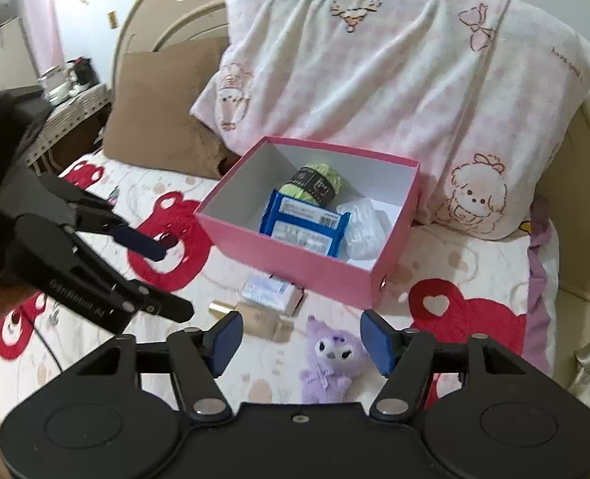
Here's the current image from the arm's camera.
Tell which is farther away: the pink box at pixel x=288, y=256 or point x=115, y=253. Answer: point x=115, y=253
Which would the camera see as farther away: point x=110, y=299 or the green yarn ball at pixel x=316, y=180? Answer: green yarn ball at pixel x=316, y=180
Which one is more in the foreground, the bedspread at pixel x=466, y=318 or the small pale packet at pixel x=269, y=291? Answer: bedspread
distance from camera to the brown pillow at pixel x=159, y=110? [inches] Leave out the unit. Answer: 26.6
